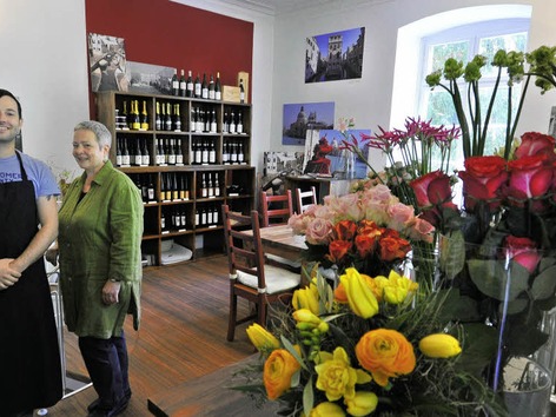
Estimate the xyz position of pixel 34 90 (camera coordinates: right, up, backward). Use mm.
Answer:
(-2396, 1165, -4066)

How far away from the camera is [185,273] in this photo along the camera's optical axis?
15.7ft

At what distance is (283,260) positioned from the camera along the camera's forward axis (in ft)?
11.9

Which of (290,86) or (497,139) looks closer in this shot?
(497,139)

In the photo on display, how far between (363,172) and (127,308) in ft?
11.9

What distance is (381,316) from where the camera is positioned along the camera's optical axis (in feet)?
1.97

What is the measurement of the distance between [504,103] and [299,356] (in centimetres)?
473

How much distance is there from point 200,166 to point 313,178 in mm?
1398

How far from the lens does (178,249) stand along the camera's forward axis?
5.42m

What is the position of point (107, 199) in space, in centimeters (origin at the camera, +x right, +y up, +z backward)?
(-82, 4, -201)

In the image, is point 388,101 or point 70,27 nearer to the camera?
point 70,27

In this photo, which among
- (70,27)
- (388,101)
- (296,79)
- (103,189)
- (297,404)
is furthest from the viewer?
(296,79)

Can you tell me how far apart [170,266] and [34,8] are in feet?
9.86

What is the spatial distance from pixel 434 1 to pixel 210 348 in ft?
13.6

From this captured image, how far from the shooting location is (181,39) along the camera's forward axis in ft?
16.9

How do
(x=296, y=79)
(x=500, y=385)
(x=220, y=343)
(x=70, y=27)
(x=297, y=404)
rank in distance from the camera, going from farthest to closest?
(x=296, y=79)
(x=70, y=27)
(x=220, y=343)
(x=500, y=385)
(x=297, y=404)

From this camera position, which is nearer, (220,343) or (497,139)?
(220,343)

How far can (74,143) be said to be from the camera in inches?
81.7

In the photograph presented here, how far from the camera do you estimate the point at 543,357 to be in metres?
0.77

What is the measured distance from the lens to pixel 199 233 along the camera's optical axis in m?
5.73

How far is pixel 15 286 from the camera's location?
1780 millimetres

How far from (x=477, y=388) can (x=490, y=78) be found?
484 centimetres

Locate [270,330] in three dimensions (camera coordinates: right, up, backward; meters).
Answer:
(-0.01, -0.20, -0.68)
